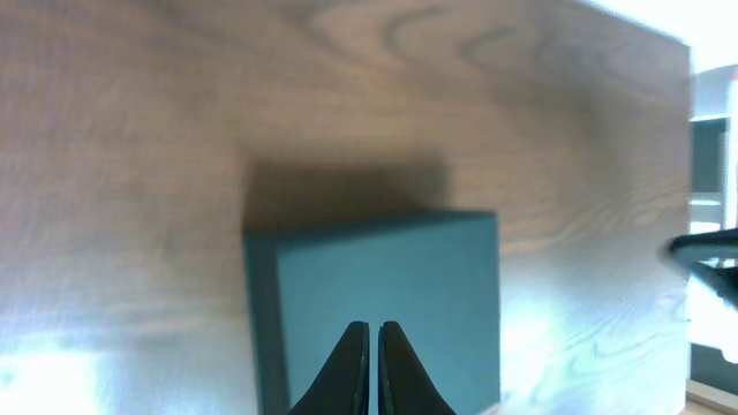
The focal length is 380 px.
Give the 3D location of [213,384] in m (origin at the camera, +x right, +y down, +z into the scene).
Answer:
(-0.122, 0.136, 0.286)

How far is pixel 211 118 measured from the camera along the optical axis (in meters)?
0.278

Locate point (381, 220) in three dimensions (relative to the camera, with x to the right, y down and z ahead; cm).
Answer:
(0.8, 1.2, 34.6)

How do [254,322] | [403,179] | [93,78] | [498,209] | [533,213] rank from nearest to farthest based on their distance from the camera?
[93,78] → [254,322] → [403,179] → [498,209] → [533,213]

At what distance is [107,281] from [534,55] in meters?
0.519

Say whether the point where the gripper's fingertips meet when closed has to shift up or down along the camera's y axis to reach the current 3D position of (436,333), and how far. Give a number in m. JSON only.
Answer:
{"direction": "down", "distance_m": 0.067}

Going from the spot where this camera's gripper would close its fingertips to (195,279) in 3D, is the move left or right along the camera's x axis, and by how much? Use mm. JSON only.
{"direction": "left", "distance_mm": 130}

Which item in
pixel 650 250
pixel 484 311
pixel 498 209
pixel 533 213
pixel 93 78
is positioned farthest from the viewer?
pixel 650 250

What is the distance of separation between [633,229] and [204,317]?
0.706 meters

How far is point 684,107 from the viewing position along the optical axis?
766 mm

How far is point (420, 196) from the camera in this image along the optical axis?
0.391 m

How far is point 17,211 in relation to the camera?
0.727 ft

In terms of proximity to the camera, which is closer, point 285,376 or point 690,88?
point 285,376

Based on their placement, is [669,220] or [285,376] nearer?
[285,376]

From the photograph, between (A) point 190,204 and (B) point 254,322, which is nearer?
(A) point 190,204

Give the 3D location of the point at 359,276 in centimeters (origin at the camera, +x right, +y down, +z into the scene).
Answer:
(-0.9, 4.7, 25.9)

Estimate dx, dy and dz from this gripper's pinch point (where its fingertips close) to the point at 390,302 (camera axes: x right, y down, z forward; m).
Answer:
(0.014, 0.036, 0.178)

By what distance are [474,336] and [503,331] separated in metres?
0.176

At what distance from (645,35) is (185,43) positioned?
75.4cm

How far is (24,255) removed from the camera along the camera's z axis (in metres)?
0.224

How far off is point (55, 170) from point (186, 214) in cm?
7.9

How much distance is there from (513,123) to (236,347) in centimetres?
39.7

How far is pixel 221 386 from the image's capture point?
290 millimetres

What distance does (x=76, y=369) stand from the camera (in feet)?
0.787

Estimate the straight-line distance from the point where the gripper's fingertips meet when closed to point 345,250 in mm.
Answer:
159

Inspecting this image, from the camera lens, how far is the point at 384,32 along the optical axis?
1.175 feet

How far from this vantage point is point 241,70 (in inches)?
11.35
